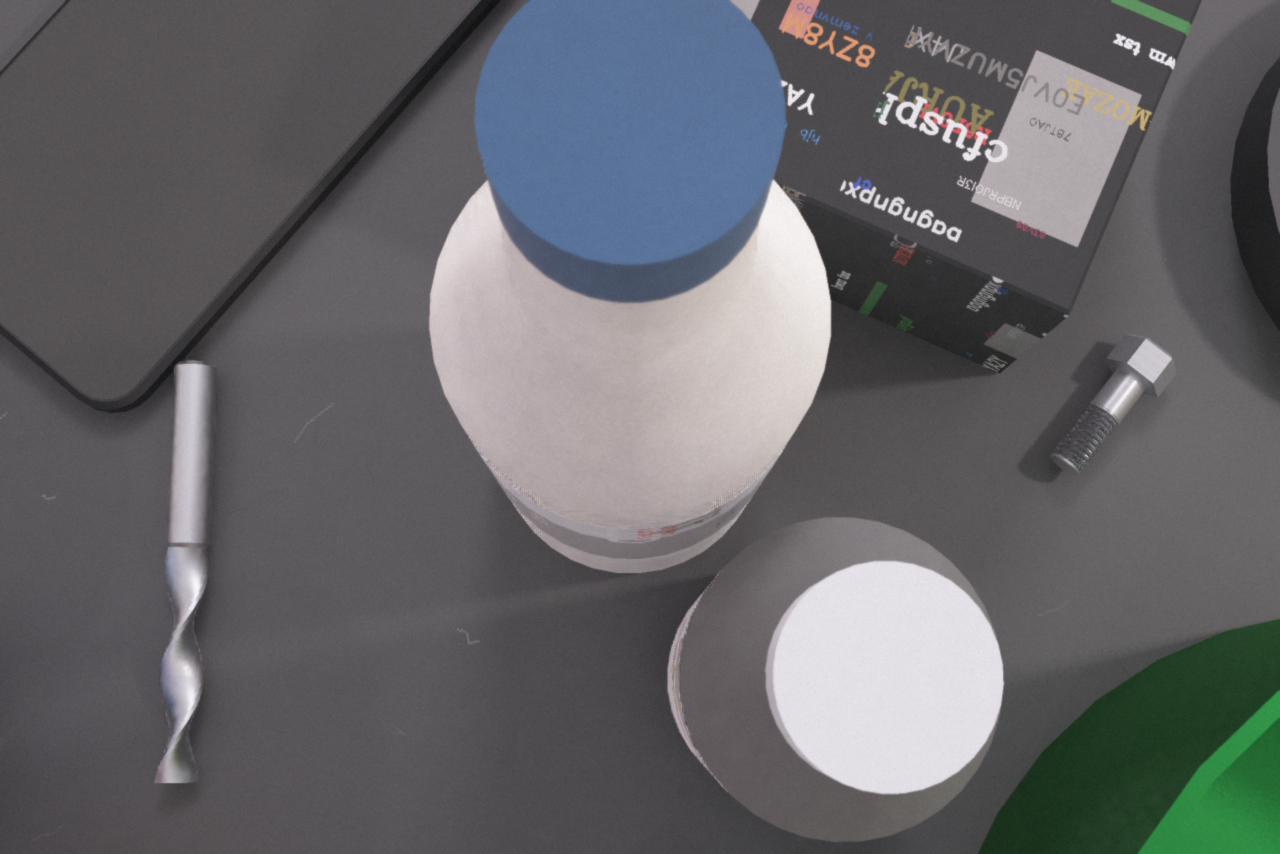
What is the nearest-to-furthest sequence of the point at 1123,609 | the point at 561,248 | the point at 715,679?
the point at 561,248 → the point at 715,679 → the point at 1123,609

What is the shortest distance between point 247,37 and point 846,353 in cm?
15.6

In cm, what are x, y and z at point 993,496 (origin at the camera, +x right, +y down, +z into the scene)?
(8.0, 1.6, 39.5)

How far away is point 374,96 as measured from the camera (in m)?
0.399

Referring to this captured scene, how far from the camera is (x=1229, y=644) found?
354mm

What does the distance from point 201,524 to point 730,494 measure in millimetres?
161

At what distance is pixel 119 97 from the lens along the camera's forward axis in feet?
1.308

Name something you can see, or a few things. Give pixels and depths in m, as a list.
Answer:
- bolt (1115,398): 0.388 m

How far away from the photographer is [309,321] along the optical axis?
15.74 inches

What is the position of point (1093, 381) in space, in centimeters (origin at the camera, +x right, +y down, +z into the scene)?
(10.4, -1.0, 39.9)

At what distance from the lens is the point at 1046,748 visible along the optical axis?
1.265 ft

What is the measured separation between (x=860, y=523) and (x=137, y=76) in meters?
0.217

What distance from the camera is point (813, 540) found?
26.9 centimetres

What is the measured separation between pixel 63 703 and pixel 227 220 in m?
0.114

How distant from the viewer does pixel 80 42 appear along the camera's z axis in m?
0.401

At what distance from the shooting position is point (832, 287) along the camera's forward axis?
390mm

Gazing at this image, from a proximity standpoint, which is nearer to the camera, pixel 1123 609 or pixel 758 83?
pixel 758 83

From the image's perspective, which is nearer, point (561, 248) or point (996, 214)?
point (561, 248)
